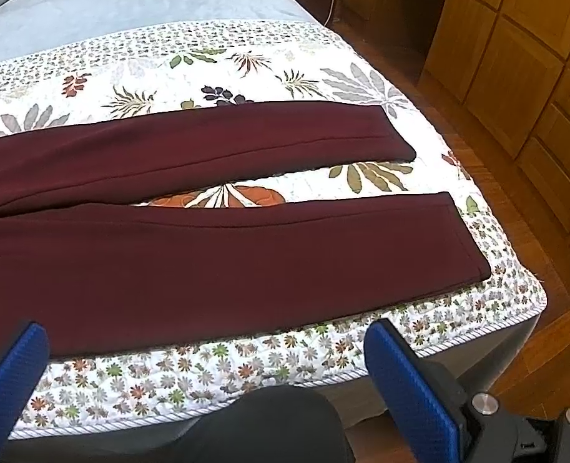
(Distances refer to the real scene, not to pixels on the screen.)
How far does the spot at pixel <509, 400> sit from the spot at pixel <286, 242>?
34.3 inches
Tell me how far into the scene the spot at pixel <46, 108> sits, measured from the camera.
20.4 inches
Tell me how far into the scene the spot at pixel <340, 336> sits, measured from the camera.
14.5 inches
i need the depth for the spot at pixel <509, 400>
32.6 inches
